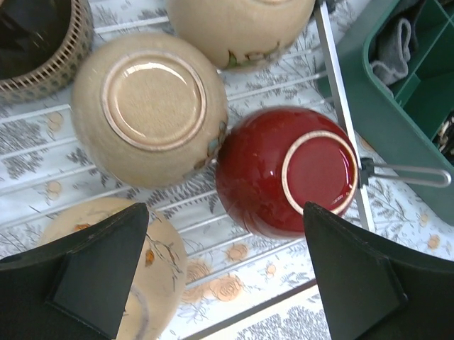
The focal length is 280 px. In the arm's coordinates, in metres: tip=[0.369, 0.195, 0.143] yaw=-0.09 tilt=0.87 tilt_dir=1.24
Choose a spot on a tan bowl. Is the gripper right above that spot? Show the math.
Tan bowl: pixel (150, 98)
Spot straight below the gripper: (190, 188)
Gap right in the image ~ -0.038 m
Gap up in the image ~ 0.062 m
Image right, in the arm's axes = (cos(yaw), sin(yaw)) = (cos(-0.09), sin(-0.09)) = (0.996, -0.090)
Image up, in the arm's axes = (-sin(yaw), cos(yaw)) = (0.090, 0.996)
Move = gap right * image right + gap up * image up = -0.038 * (0.996, -0.090) + 0.062 * (0.090, 0.996) = (-0.032, 0.065) m
New position = tip + move = (0.369, 0.195) + (-0.032, 0.065) = (0.337, 0.260) m
Length of the move = sqrt((-0.032)**2 + 0.065**2) = 0.072 m
Lined up (within 0.02 m)? 0.072 >= 0.02, so no
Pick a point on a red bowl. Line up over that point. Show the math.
Red bowl: pixel (287, 157)
Spot straight below the gripper: (190, 188)
Gap right in the image ~ 0.047 m
Gap up in the image ~ 0.028 m
Image right, in the arm's axes = (cos(yaw), sin(yaw)) = (cos(-0.09), sin(-0.09)) = (0.996, -0.090)
Image up, in the arm's axes = (-sin(yaw), cos(yaw)) = (0.090, 0.996)
Move = gap right * image right + gap up * image up = 0.047 * (0.996, -0.090) + 0.028 * (0.090, 0.996) = (0.049, 0.024) m
New position = tip + move = (0.369, 0.195) + (0.049, 0.024) = (0.418, 0.219) m
Length of the move = sqrt(0.049**2 + 0.024**2) = 0.055 m
Lined up before moving (within 0.02 m)? 0.055 >= 0.02, so no
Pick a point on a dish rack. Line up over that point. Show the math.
Dish rack: pixel (23, 222)
Spot straight below the gripper: (190, 188)
Gap right in the image ~ -0.144 m
Gap up in the image ~ -0.026 m
Image right, in the arm's axes = (cos(yaw), sin(yaw)) = (cos(-0.09), sin(-0.09)) = (0.996, -0.090)
Image up, in the arm's axes = (-sin(yaw), cos(yaw)) = (0.090, 0.996)
Move = gap right * image right + gap up * image up = -0.144 * (0.996, -0.090) + (-0.026) * (0.090, 0.996) = (-0.146, -0.013) m
New position = tip + move = (0.369, 0.195) + (-0.146, -0.013) = (0.223, 0.182) m
Length of the move = sqrt((-0.146)**2 + (-0.013)**2) = 0.147 m
Lined up before moving (within 0.02 m)? 0.147 >= 0.02, so no
